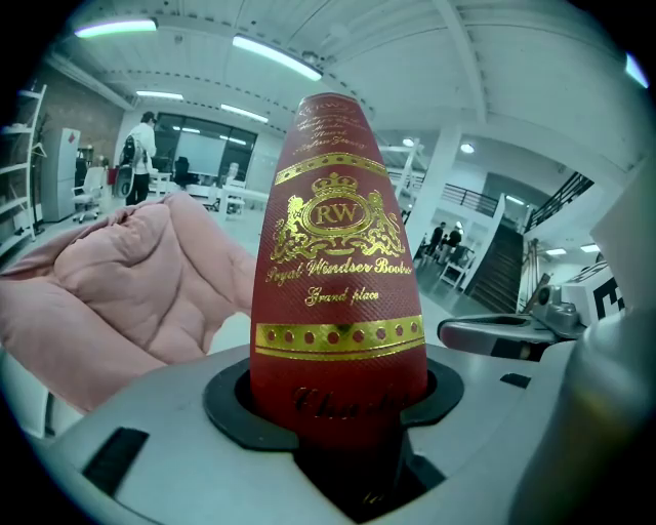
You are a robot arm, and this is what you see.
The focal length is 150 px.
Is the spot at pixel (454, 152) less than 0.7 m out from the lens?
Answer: no
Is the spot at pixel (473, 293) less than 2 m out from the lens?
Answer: no
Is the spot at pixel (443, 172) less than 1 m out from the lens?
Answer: no
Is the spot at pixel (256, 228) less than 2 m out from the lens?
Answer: no
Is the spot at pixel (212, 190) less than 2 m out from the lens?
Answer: no
